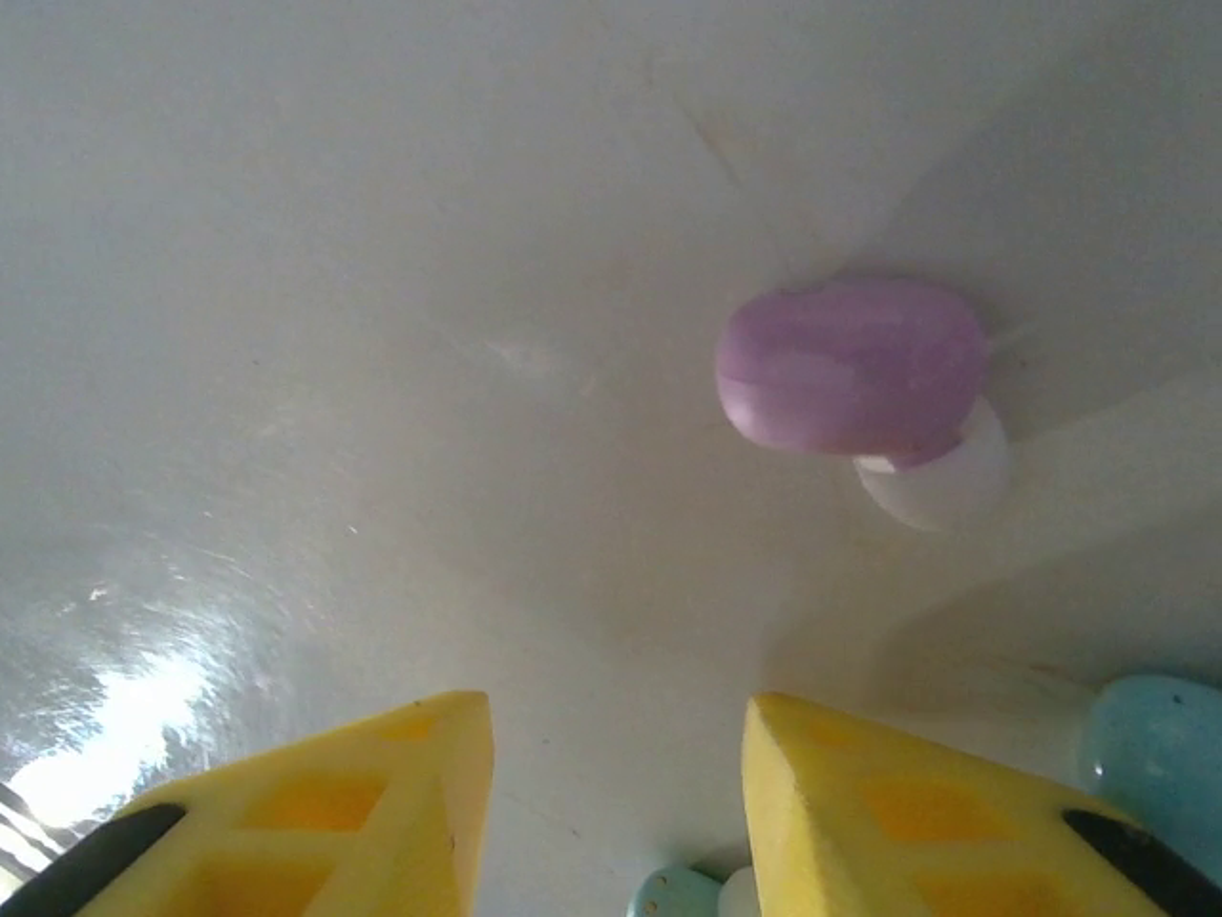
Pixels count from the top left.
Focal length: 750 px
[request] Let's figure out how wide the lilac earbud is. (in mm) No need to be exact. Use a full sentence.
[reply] The breadth of the lilac earbud is about 19 mm.
